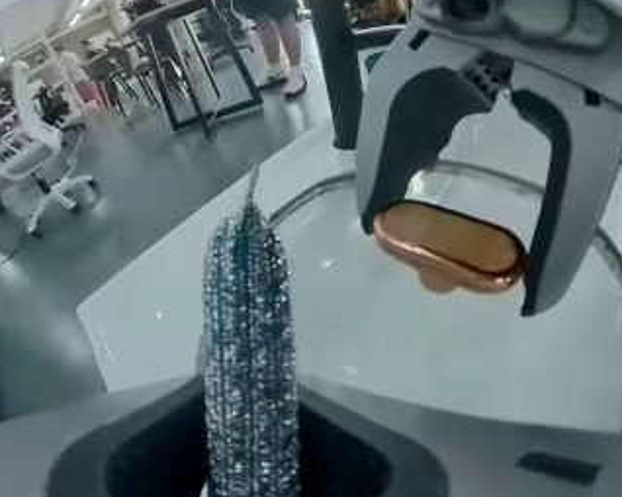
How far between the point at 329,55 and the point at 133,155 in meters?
2.091

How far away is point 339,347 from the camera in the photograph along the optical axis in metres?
0.194

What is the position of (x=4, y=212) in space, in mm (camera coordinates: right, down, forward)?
(-2574, -264, 1624)

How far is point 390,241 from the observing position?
5.74 inches

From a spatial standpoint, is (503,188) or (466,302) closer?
(466,302)

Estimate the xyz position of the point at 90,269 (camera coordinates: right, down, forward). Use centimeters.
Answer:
(-98.0, 11.3, 108.0)

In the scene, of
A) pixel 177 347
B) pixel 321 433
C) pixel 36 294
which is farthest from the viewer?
pixel 36 294

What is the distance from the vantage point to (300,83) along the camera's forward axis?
2031 mm

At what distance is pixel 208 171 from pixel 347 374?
151.7 cm

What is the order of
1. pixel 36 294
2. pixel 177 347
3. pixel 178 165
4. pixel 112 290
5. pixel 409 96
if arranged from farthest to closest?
pixel 178 165 → pixel 36 294 → pixel 112 290 → pixel 177 347 → pixel 409 96

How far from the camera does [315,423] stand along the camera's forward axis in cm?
7.8

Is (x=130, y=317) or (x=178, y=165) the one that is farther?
(x=178, y=165)

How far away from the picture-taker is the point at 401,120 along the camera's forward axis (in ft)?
0.486

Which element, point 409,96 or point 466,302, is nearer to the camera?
point 409,96

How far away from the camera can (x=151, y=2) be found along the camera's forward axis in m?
2.344

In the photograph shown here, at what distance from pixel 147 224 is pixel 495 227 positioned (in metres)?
1.413

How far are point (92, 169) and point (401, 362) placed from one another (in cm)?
245.0

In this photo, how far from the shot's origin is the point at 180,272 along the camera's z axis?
245 millimetres

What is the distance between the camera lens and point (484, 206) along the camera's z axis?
0.850ft

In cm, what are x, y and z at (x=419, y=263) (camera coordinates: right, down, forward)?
(5.0, 0.7, 13.8)

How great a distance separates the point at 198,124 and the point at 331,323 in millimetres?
2184

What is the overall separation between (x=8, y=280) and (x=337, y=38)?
74.70 inches

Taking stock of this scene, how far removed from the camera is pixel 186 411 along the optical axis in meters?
0.075
